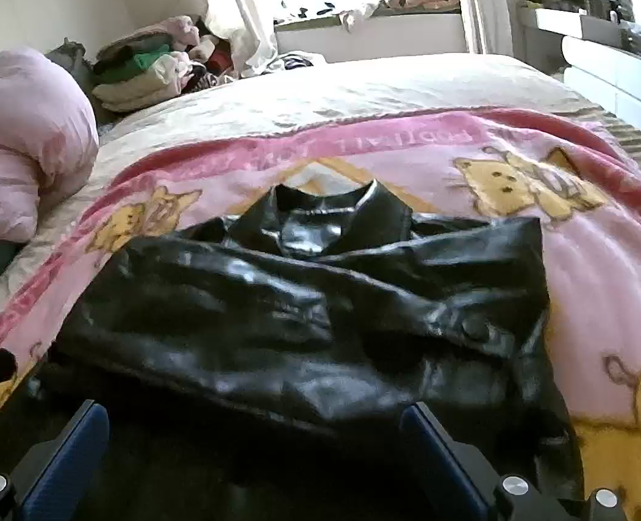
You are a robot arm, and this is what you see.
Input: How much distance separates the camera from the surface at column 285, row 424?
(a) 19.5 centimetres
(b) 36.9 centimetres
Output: (a)
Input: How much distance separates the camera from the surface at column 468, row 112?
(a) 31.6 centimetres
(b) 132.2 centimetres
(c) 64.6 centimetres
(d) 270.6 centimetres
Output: (c)
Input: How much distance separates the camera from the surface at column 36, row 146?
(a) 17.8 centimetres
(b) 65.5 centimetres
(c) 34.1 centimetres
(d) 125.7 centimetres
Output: (b)
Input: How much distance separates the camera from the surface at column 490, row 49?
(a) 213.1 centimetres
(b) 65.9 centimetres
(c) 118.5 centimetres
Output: (a)
